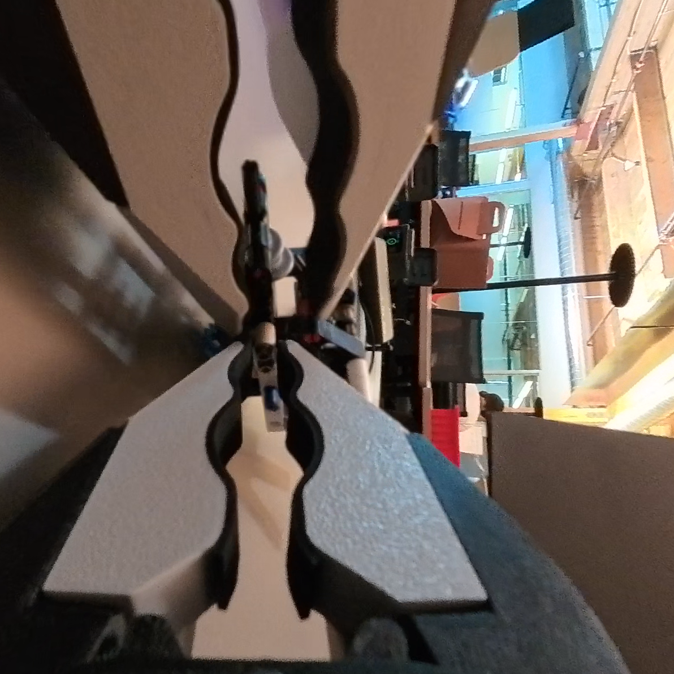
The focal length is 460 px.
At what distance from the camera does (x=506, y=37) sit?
2554mm

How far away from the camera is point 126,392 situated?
133mm

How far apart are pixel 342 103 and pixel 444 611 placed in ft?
0.30

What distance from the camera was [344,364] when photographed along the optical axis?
0.555 feet

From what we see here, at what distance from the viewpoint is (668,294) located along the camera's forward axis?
13.979 feet

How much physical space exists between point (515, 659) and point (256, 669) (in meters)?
0.03

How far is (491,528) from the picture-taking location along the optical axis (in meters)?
0.08

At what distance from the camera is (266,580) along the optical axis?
24.4 cm

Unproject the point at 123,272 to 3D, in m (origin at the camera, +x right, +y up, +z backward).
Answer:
(-0.067, 0.019, -0.135)

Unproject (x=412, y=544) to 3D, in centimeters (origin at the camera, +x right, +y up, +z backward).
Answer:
(1.1, -3.3, -7.1)

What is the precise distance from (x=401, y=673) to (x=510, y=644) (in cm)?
1.7

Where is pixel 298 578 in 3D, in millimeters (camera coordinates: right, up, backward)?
(-7, -42, -74)

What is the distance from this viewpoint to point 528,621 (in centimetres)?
6.2

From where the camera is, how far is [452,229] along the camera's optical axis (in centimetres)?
230.5

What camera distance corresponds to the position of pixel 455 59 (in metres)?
0.10
